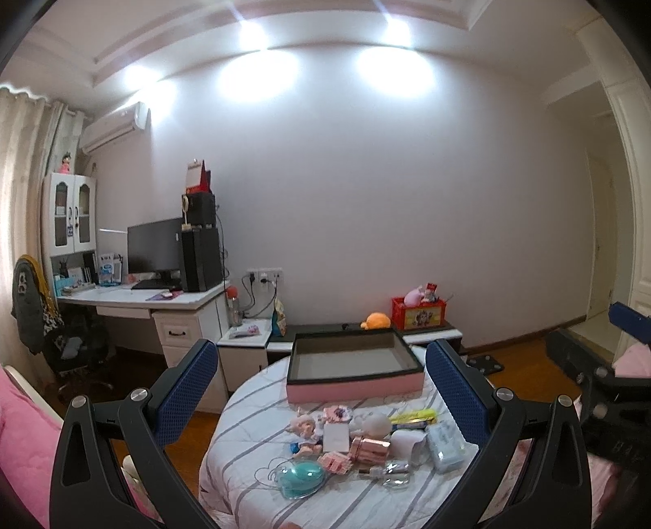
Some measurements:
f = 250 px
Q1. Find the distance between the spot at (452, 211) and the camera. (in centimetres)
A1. 161.1 cm

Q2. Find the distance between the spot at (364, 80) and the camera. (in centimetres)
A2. 148.1 cm

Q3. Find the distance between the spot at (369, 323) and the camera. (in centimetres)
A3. 141.3 cm

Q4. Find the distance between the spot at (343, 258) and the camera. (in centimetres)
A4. 163.4 cm

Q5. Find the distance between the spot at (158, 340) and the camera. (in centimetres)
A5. 174.7 cm

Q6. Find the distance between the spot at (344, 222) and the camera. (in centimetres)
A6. 160.7 cm

